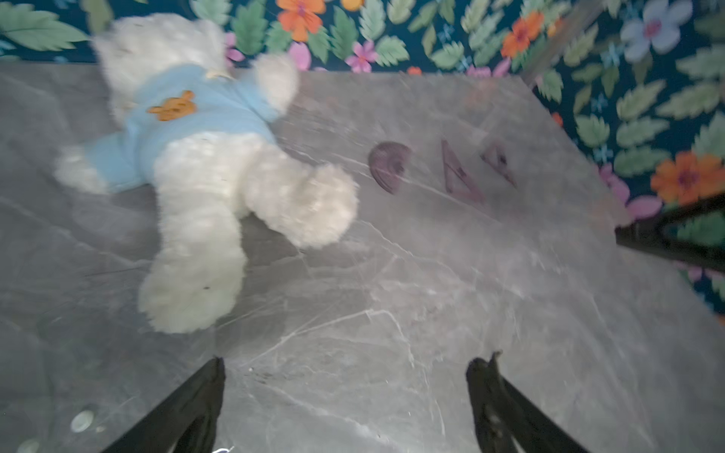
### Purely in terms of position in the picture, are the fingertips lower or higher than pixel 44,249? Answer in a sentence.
In the picture, the fingertips appear lower than pixel 44,249.

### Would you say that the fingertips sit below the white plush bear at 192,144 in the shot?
Yes.

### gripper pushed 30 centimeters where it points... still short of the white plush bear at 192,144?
no

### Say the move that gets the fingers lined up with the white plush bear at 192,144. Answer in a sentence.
Pointing the fingers straight at the white plush bear at 192,144 calls for a shift of 13.6 centimeters to the left and 5.0 centimeters up.

